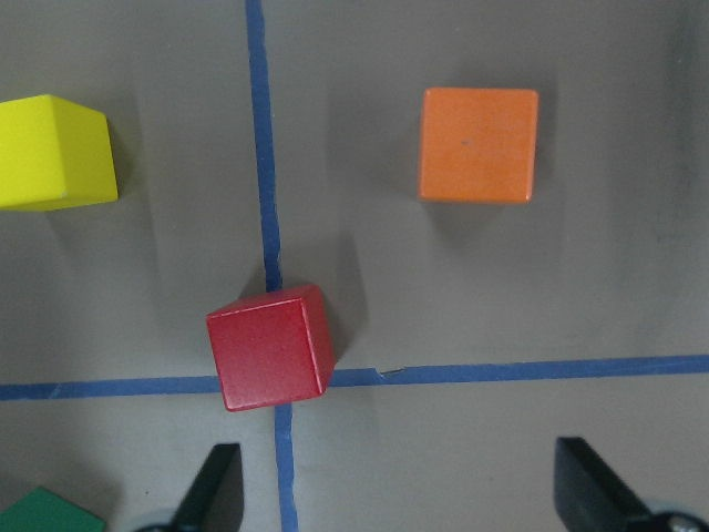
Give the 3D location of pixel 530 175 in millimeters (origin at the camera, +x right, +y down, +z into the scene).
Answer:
(76, -40, 226)

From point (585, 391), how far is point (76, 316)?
29.2 centimetres

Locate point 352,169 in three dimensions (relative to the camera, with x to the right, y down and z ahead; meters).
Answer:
(-0.002, -0.053, 0.281)

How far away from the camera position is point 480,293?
281mm

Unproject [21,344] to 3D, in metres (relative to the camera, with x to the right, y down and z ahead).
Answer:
(-0.201, 0.047, 0.307)

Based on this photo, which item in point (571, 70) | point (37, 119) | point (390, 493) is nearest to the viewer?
point (37, 119)

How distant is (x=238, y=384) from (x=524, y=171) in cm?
16.4

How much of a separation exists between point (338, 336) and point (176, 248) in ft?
0.343

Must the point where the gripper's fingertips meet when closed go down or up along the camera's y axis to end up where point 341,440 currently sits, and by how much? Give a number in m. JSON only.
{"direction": "down", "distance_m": 0.042}

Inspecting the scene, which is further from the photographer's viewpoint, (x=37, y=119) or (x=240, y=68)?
(x=240, y=68)

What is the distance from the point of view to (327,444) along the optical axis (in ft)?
0.973

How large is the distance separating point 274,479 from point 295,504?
1.9 centimetres

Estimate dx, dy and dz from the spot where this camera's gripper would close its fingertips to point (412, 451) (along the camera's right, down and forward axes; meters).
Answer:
(0.020, 0.048, 0.132)

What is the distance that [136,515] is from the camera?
1.018 ft

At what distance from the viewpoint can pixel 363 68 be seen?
275 mm

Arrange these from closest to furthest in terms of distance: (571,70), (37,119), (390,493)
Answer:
(37,119)
(571,70)
(390,493)

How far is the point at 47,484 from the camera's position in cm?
31.4

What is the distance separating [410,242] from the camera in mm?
282

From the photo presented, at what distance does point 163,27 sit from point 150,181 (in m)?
0.084

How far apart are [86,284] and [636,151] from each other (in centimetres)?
31.2

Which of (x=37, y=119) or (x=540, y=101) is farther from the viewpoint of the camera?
(x=540, y=101)

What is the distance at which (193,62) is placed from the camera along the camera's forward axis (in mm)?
282

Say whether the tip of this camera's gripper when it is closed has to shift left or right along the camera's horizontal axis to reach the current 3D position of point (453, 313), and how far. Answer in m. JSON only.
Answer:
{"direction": "right", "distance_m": 0.041}

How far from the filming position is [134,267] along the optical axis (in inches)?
11.66

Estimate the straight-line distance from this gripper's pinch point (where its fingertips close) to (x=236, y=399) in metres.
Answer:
0.111

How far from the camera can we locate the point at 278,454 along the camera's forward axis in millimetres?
300
